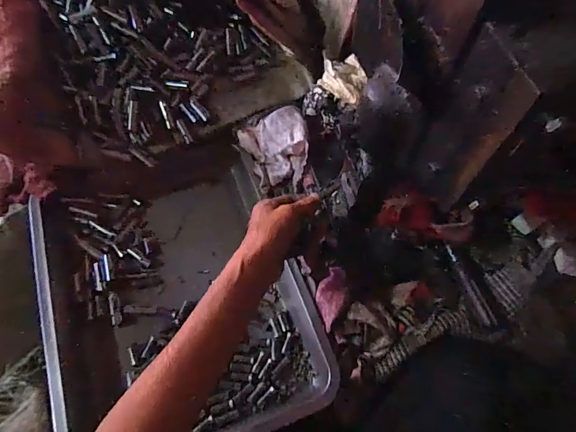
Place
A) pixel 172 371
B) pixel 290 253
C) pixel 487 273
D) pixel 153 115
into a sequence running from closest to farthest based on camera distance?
pixel 172 371 → pixel 290 253 → pixel 487 273 → pixel 153 115

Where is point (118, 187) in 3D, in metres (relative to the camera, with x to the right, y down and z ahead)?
(-0.222, -0.037, 0.530)

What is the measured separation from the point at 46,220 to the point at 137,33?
274 mm

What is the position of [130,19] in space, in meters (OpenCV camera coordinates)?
(-0.208, -0.261, 0.540)

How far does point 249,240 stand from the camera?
0.370m

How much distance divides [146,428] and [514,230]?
0.441 m

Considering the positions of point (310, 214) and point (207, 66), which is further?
point (207, 66)

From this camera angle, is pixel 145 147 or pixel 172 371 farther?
pixel 145 147

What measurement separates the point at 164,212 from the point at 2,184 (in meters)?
0.194

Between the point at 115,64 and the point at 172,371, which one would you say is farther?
the point at 115,64

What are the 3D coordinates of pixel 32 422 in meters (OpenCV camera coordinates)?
(-0.270, 0.218, 0.426)

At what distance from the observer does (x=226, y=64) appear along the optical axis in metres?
0.576

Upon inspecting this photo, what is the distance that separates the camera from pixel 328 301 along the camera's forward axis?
0.455 m

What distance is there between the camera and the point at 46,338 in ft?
1.387

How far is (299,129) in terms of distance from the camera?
505 mm

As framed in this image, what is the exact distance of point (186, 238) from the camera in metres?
0.539

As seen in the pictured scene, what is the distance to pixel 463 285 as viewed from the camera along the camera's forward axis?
45.0cm

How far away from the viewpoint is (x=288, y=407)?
43.7cm

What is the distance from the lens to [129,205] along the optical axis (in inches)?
21.13

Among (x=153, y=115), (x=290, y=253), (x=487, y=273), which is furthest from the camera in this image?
(x=153, y=115)

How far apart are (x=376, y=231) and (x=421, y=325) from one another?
0.396ft

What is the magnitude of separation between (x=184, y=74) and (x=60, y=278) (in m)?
0.308

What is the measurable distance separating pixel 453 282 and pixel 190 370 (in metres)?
0.310
